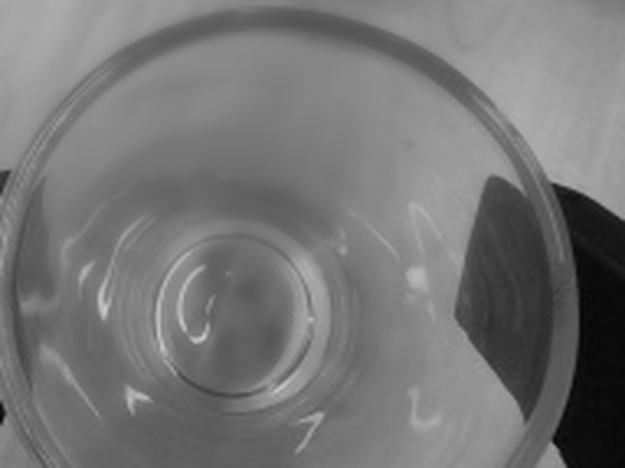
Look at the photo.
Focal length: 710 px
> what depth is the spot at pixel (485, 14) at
0.230 meters
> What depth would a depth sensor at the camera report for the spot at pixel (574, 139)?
0.228 meters
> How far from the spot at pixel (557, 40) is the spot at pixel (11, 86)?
0.171 meters
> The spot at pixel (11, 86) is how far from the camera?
0.209 meters
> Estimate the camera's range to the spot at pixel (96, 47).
0.214 meters
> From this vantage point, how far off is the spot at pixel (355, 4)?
0.226 meters
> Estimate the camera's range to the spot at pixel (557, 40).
0.231 meters
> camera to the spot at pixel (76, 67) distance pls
0.213 meters
